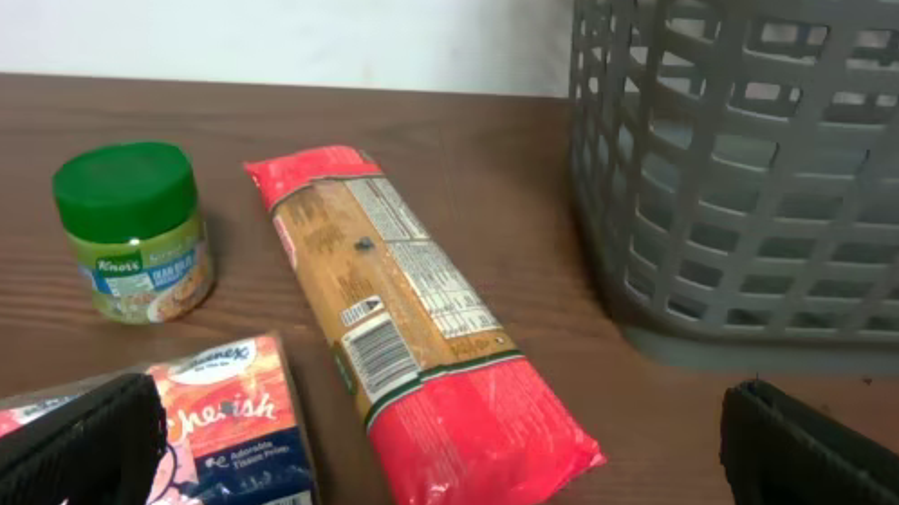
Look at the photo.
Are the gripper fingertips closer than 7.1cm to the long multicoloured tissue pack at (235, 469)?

No.

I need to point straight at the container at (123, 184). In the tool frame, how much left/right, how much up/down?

Left by 15.9cm / down by 4.9cm.

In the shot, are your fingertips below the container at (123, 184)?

Yes.

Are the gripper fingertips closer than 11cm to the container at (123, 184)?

No.

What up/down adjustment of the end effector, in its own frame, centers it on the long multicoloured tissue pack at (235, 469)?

Down by 10.0cm.

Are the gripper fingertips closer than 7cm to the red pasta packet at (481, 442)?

No.

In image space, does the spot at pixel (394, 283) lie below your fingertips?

No.

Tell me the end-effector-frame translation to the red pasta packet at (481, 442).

Right by 1.6cm / down by 12.2cm / forward by 10.1cm.

